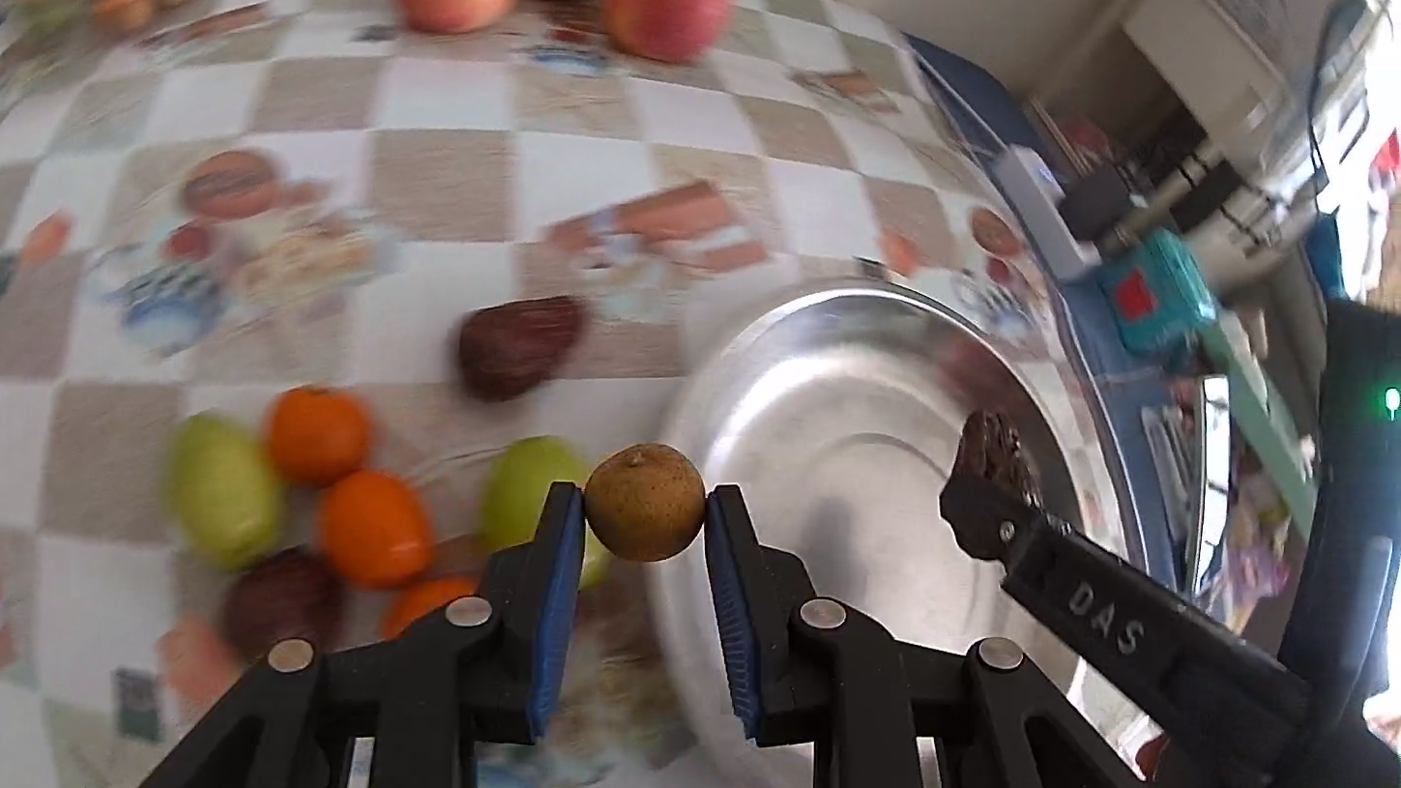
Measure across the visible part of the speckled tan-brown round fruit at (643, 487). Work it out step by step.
True size ≈ 2.5 cm
Opposite edges: (638, 443), (652, 562)
Size in the image = √((652 − 638)² + (562 − 443)²) = 120 px
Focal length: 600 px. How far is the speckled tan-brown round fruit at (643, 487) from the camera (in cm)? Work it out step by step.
Distance from the camera = focal length × true size ÷ size in the image = 600 × 2.5 ÷ 120 = 12.5 cm
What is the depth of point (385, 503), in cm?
15.4
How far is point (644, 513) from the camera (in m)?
0.114
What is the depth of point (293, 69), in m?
0.251
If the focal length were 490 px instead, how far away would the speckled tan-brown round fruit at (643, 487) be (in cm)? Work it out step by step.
Distance from the camera = focal length × true size ÷ size in the image = 490 × 2.5 ÷ 120 = 10.2 cm
